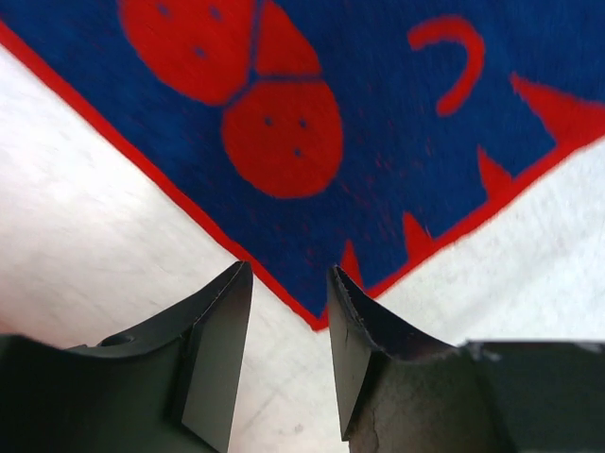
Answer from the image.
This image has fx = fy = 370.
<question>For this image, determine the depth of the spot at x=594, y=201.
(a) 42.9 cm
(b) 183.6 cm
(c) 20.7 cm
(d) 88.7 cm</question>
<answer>c</answer>
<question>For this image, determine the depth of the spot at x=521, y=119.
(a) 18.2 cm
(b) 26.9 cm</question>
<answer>a</answer>
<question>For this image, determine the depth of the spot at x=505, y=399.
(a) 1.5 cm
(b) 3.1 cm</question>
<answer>b</answer>
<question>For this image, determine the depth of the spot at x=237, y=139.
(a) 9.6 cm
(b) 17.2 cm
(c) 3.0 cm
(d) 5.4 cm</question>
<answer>b</answer>
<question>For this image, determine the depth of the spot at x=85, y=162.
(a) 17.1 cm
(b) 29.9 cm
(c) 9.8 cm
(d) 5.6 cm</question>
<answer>a</answer>
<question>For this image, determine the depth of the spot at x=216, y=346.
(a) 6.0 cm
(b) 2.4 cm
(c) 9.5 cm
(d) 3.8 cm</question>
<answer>c</answer>
